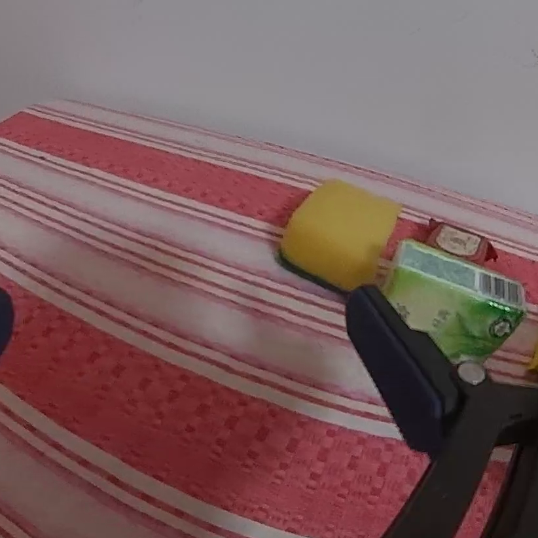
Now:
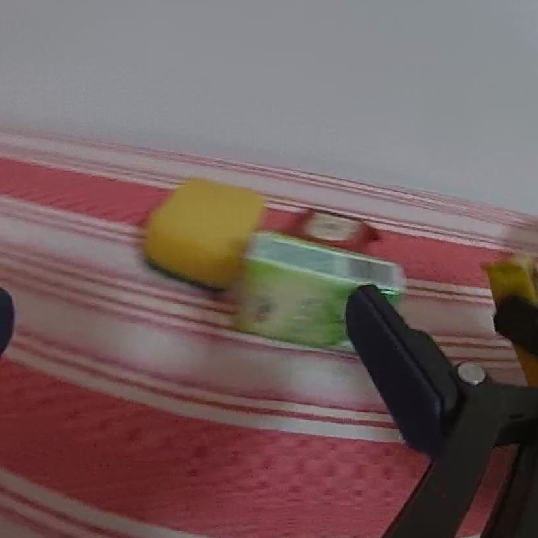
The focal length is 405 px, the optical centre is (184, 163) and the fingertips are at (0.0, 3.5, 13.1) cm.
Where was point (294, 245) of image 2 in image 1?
[436, 256]
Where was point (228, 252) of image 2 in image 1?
[366, 258]
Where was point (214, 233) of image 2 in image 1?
[348, 237]
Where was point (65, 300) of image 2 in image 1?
[192, 289]
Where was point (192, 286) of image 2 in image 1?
[324, 288]
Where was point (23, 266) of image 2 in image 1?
[153, 253]
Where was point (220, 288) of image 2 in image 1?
[349, 292]
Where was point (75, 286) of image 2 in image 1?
[204, 277]
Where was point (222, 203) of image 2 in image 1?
[361, 208]
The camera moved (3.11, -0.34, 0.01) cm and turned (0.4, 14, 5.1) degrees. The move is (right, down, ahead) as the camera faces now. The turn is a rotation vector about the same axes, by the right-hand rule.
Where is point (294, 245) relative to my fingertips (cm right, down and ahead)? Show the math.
Match in image 1: (436, 256)
Lens distortion: too large to triangulate
Depth by eye ≈ 20.9 cm
Right of the camera ≈ 5.9 cm
Down from the camera ≈ 4.4 cm
From the fingertips = (right, down, depth) − fingertips = (5.9, 4.4, 20.9) − (0.0, 3.5, 13.1) = (5.9, 0.9, 7.8) cm
Would closing now pinch that exact spot? no
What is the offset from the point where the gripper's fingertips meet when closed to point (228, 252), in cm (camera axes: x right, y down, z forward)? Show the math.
Match in image 1: (366, 258)
Lens distortion: too large to triangulate
Depth by eye ≈ 24.2 cm
Right of the camera ≈ 2.7 cm
Down from the camera ≈ 5.5 cm
From the fingertips = (right, down, depth) − fingertips = (2.7, 5.5, 24.2) − (0.0, 3.5, 13.1) = (2.7, 2.0, 11.1) cm
Would closing now pinch that exact spot? no
